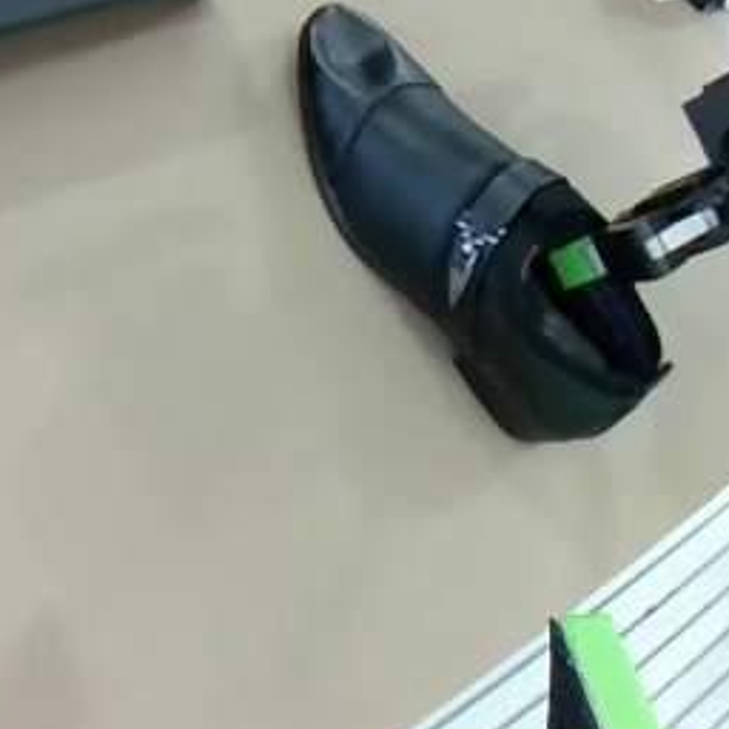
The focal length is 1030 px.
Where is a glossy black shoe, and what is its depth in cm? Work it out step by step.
Position in the image: (459, 223)
Edge pixels: (305, 30), (626, 410)
Span in pixels = √((626 - 305)² + (410 - 30)²) = 497 px
Real span ≈ 26.4 cm
Distance = focal length · real span / span in pixels = 1030 · 26.4 / 497 = 54.7 cm
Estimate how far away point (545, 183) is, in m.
0.495
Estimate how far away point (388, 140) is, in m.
0.522
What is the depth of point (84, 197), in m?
0.510
